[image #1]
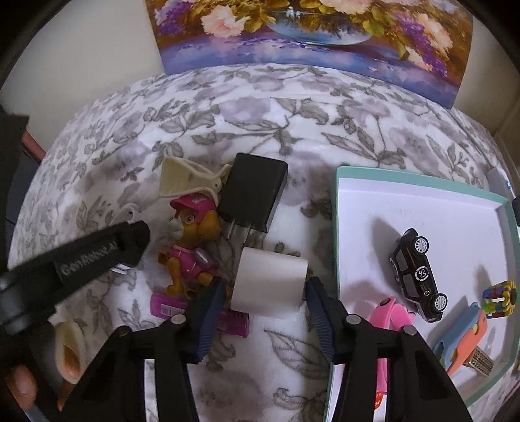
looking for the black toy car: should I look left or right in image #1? right
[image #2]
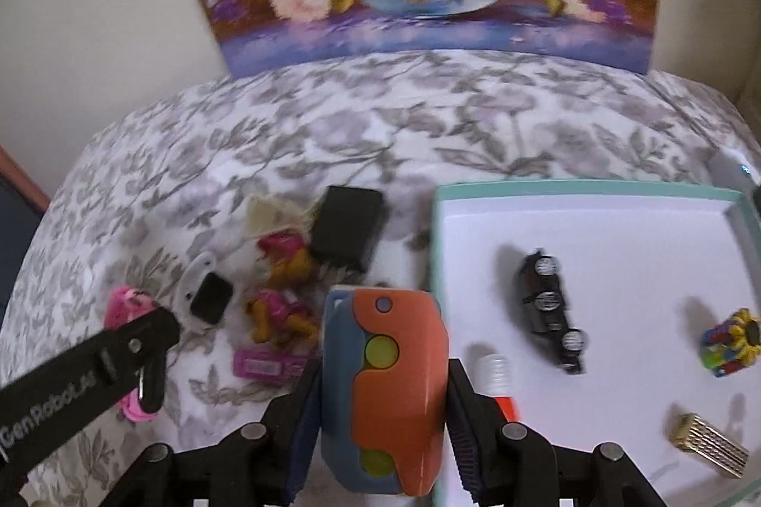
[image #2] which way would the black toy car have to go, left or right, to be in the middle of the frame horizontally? left
